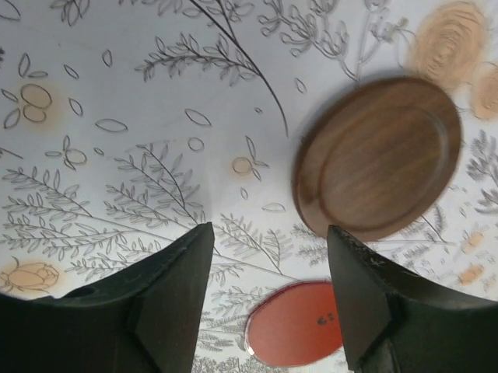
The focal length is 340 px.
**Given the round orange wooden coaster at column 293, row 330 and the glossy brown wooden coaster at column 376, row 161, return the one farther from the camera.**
The round orange wooden coaster is the farther one.

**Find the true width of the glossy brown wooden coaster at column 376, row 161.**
Roughly 8.8 cm.

